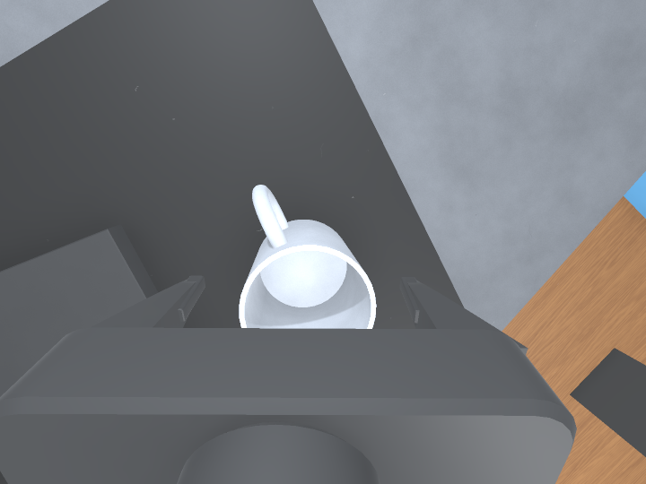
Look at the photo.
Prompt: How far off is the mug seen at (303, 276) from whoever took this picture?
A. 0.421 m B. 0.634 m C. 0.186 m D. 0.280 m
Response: D.

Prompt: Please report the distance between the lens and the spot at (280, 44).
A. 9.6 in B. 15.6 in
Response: A.

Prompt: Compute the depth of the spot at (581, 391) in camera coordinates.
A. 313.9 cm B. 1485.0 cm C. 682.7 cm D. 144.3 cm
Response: D.

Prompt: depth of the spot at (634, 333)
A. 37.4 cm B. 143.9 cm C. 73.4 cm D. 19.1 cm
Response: B.

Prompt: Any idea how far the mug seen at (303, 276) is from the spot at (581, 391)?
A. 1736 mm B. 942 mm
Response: A.

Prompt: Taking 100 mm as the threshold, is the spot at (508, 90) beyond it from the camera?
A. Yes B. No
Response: A.

